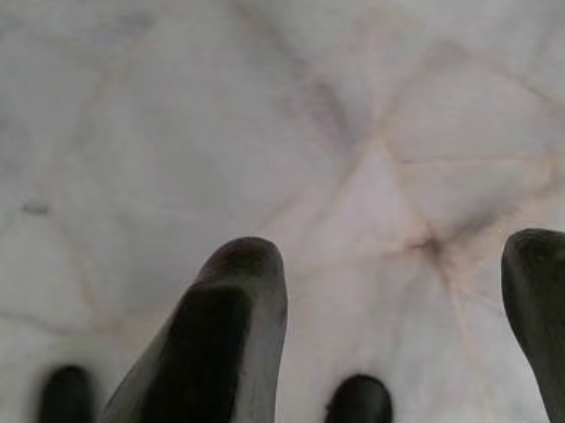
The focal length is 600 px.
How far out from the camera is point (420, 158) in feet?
2.200

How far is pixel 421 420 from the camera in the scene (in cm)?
61.8

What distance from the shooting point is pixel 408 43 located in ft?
2.286

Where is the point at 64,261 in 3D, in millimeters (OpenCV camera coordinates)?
(-247, 58, 705)

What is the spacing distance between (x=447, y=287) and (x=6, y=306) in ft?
1.629

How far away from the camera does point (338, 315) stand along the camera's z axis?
0.653m

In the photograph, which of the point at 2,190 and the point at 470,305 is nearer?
the point at 470,305

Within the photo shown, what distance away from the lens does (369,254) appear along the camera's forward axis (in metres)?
0.660

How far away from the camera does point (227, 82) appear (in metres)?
0.718

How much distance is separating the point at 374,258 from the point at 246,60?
28.1 cm

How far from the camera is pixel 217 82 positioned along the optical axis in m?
0.720

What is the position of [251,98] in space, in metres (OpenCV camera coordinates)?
(-0.035, -0.132, 0.711)

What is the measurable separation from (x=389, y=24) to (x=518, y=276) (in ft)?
2.153

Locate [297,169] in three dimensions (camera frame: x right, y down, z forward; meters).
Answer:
(0.018, -0.047, 0.689)

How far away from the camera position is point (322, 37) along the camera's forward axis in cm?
71.4

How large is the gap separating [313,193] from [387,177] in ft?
0.283

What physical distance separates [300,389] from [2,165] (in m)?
0.441

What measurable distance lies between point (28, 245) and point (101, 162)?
126 millimetres

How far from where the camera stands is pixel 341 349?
64.5cm

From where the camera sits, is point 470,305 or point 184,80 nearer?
point 470,305
